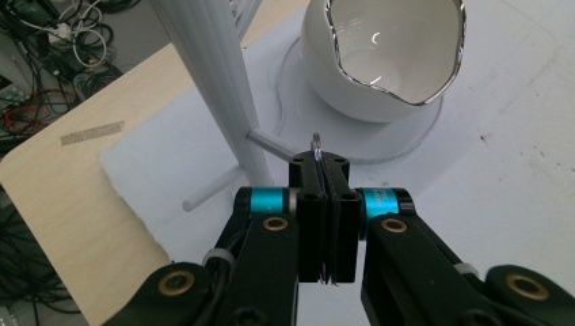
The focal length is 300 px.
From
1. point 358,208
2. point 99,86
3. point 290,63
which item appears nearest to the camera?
point 358,208

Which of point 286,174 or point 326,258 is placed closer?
point 326,258

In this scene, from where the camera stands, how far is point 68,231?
0.910 ft

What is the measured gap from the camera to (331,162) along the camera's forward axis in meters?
0.112

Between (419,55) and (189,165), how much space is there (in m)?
0.243

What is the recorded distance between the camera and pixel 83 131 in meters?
0.312

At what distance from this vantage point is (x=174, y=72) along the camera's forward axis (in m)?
0.334

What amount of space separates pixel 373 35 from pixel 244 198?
0.255 metres

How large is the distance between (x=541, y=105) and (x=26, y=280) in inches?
45.13

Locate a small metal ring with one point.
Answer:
(315,144)

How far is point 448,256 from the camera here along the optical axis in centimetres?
6.5

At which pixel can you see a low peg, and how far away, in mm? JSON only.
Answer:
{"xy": [271, 143], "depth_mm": 133}

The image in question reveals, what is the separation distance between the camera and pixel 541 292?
5.3 centimetres

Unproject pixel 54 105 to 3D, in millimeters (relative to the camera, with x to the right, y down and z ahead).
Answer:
(-804, -200, 1007)

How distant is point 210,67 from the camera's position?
0.305 ft

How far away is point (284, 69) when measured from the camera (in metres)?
0.311

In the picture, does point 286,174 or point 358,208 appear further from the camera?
point 286,174

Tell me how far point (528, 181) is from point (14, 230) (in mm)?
1157

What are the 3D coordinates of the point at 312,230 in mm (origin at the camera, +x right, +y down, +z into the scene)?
(7, 19, 83)
